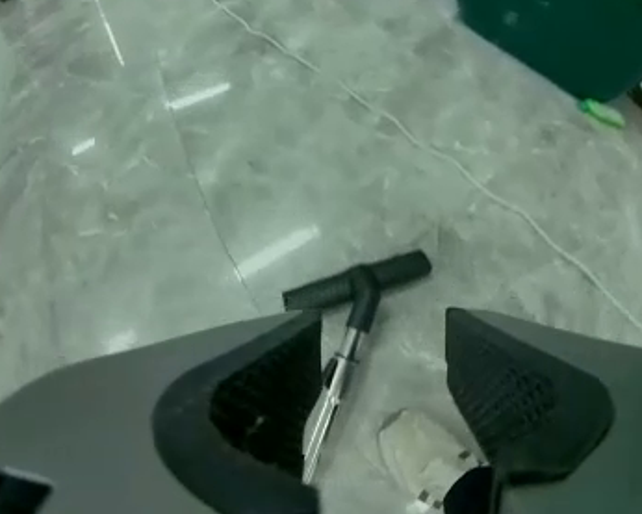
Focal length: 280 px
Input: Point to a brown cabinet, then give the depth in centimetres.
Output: I can't answer that: there isn't a brown cabinet in the photo.
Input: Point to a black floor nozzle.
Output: (x=357, y=281)
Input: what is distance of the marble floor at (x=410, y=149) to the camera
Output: Looks like 62.3cm.
